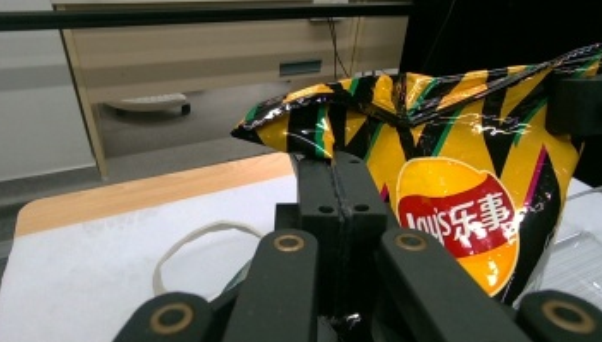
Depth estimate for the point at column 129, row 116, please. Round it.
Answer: Close to 1.9m.
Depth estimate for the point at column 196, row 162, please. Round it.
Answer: Close to 1.6m.
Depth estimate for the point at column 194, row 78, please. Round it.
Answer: Close to 1.5m.
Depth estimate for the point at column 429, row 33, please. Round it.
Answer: Close to 1.5m.
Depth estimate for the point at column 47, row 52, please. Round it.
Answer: Close to 1.2m.
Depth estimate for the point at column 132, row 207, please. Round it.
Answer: Close to 0.5m.
